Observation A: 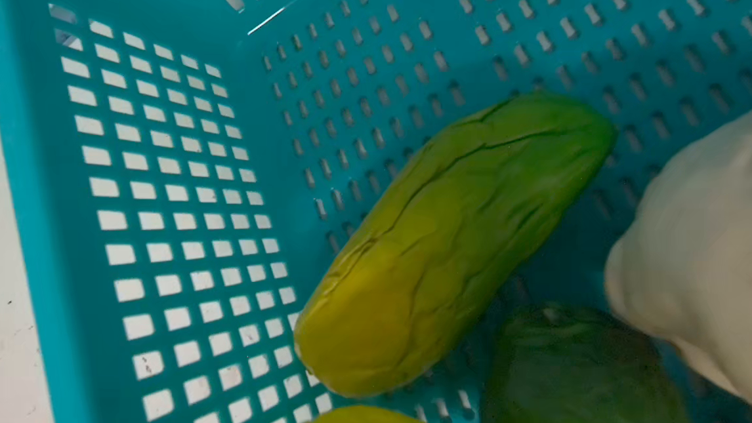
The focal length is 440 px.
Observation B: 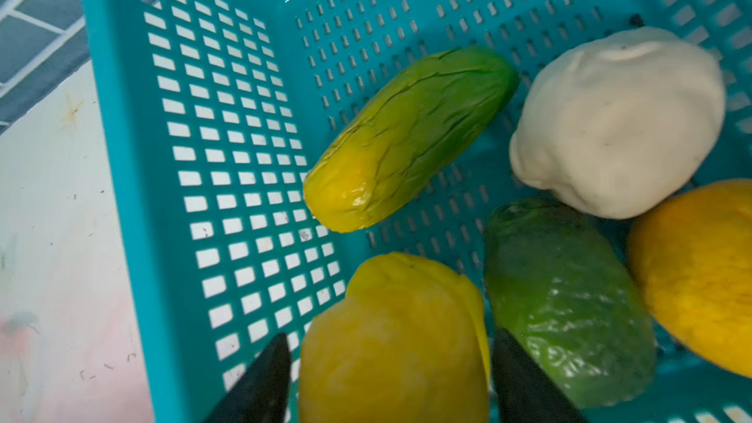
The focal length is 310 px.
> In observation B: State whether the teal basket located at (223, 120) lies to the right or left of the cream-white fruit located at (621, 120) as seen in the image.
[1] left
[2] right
1
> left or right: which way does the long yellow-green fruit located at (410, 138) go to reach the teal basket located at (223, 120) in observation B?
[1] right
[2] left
2
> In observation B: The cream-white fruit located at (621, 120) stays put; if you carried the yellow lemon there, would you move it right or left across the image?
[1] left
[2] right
2
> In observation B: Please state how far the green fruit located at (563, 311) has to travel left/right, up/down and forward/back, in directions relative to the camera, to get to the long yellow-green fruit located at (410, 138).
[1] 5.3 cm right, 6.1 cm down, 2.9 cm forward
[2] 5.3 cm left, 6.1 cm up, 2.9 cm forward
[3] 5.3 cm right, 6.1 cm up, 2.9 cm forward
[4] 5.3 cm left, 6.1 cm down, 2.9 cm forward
2
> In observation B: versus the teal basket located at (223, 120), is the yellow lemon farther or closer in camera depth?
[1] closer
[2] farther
1
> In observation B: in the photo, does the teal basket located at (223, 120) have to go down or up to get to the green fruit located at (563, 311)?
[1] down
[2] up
1
